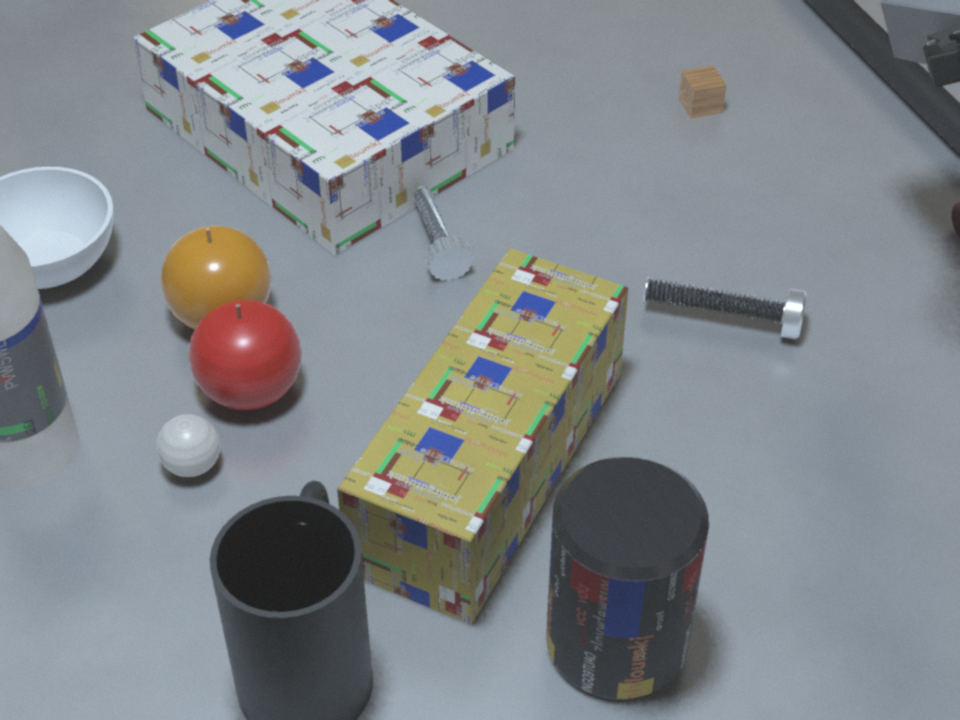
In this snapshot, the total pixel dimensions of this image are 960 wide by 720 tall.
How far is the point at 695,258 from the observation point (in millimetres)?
1017

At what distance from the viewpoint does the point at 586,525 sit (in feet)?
2.383

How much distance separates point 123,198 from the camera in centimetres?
105.9

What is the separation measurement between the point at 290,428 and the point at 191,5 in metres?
0.457

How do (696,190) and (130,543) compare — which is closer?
(130,543)

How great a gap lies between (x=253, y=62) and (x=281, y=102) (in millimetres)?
51

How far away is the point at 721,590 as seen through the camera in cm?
83.5

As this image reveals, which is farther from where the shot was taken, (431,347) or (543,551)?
(431,347)

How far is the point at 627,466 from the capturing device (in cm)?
75.1

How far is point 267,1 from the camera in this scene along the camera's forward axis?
111.1 cm

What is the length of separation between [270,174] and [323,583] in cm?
34.6

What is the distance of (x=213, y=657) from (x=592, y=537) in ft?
0.722

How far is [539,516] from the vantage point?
86.9cm

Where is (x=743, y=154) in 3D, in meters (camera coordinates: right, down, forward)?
(0.185, -0.145, 1.092)

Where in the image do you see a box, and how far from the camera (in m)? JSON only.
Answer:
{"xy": [485, 433], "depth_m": 0.814}

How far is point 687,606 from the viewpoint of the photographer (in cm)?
74.8

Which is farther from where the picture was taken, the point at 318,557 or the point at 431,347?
the point at 431,347

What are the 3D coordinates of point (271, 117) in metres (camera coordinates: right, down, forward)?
(-0.137, -0.159, 1.018)
